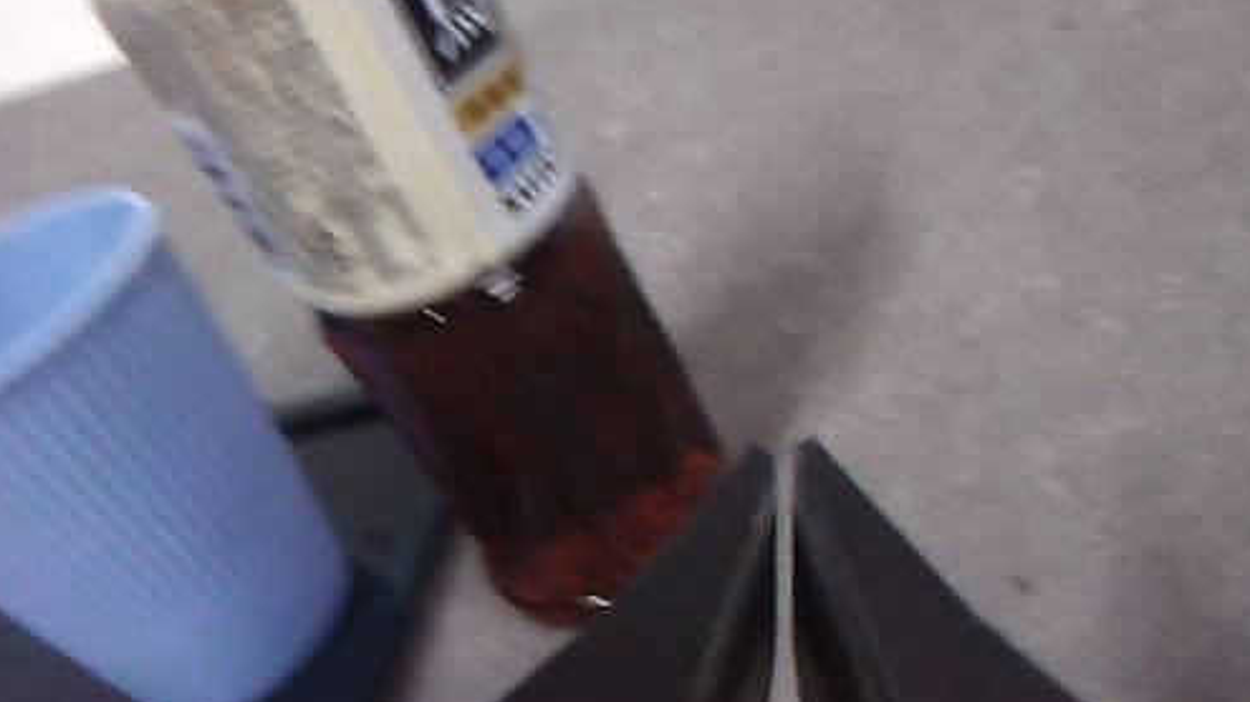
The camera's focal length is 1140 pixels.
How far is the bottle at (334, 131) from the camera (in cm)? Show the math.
Real size ≈ 5.6 cm
Endpoints: (227, 202), (502, 23)
Size in the image = √((502 − 227)² + (202 − 23)²) = 328 px
Distance = focal length × real size ÷ size in the image = 1140 × 5.6 ÷ 328 = 19.5 cm
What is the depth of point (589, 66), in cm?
53.6
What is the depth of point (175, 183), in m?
0.572
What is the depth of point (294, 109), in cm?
18.2
